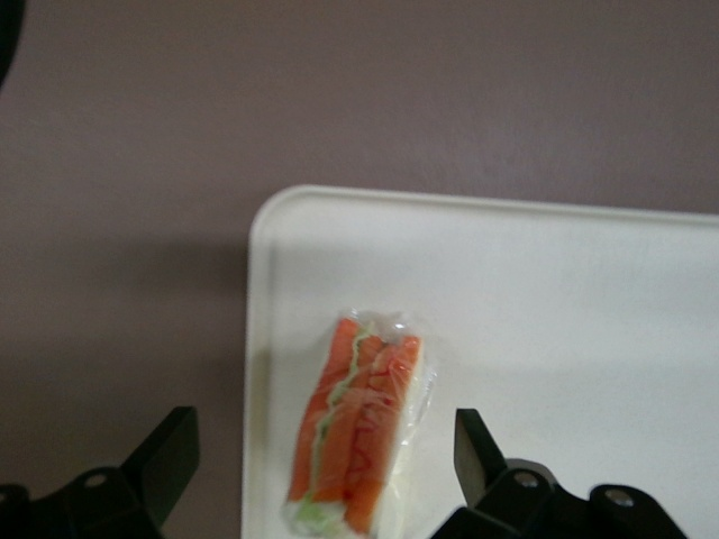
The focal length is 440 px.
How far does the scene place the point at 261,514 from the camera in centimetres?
28.4

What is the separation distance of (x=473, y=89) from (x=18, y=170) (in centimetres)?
27.4

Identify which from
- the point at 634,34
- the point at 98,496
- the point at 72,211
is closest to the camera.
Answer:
the point at 98,496

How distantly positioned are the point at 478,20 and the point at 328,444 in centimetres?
23.8

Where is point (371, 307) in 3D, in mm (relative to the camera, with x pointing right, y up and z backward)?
(5, -19, -265)

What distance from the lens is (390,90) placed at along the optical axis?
9.83 inches

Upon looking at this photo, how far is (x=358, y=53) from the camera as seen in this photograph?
24.7cm

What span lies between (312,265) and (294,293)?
20 mm

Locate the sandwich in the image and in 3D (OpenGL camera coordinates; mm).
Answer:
[360,438], at (-1, -73, -195)

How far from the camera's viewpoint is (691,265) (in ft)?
0.85

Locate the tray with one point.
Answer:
(562, 326)

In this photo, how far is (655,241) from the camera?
0.845 ft

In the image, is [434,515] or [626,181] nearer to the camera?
[626,181]

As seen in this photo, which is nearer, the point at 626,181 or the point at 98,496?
the point at 98,496

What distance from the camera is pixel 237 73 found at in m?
0.25

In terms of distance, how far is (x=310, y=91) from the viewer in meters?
0.25

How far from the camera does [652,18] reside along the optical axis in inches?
9.51

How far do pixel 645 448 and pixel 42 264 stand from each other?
0.40 metres

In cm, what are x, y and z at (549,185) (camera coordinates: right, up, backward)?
(11.0, 5.3, -25.5)
